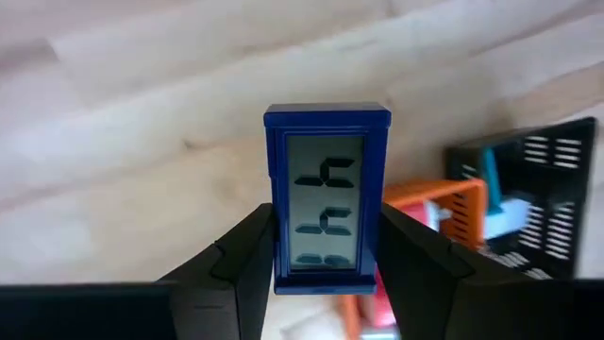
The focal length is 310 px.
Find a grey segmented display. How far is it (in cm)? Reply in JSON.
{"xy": [326, 199], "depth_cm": 9.6}
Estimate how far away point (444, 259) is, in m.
0.066
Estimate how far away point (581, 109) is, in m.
0.302
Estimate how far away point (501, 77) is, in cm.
26.8
